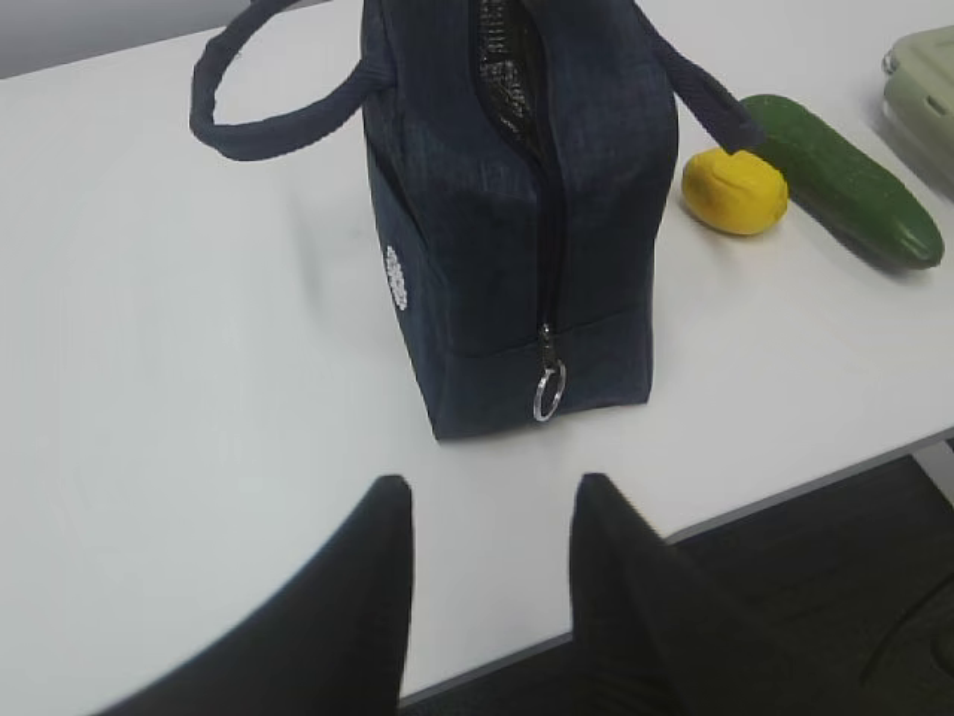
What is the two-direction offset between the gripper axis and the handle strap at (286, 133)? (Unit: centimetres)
7.2 cm to the left, then 4.5 cm up
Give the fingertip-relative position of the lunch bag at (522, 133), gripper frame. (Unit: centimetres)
1.2 cm to the right, then 4.6 cm up, then 16.0 cm forward
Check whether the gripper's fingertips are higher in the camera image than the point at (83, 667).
yes
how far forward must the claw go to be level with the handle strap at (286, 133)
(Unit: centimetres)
~17.2 cm
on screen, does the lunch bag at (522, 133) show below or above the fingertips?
above
